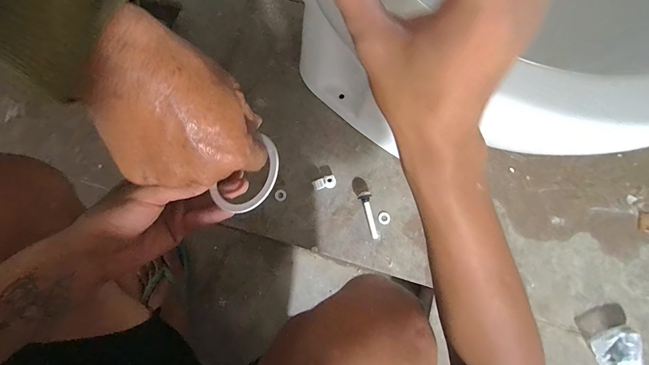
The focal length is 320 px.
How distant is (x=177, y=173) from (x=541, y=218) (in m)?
0.595

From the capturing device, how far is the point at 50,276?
23.8cm

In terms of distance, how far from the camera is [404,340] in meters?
0.227

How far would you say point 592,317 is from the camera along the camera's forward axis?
528 mm

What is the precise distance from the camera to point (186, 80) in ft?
0.623

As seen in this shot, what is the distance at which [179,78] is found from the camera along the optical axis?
187 millimetres

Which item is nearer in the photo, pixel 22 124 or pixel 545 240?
pixel 545 240

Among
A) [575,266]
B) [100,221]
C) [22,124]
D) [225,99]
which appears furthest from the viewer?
[22,124]

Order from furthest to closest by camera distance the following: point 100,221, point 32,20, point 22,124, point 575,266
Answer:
point 22,124 → point 575,266 → point 100,221 → point 32,20

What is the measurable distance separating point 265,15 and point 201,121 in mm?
583

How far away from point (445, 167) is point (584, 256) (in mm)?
527

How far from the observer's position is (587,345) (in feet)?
1.667

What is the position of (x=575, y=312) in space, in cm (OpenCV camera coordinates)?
(41.3, 21.3, 52.9)

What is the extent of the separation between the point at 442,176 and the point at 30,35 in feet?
0.760

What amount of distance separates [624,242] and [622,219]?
1.56 inches

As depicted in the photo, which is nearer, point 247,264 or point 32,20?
point 32,20

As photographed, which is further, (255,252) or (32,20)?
(255,252)

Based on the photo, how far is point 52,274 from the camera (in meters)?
0.238

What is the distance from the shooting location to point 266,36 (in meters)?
0.677

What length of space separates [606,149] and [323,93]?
0.442 meters

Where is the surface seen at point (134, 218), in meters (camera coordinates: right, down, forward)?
(-0.149, 0.029, 0.253)

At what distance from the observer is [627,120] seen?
265 millimetres

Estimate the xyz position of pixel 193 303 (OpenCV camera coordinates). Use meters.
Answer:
(-0.255, 0.235, 0.627)
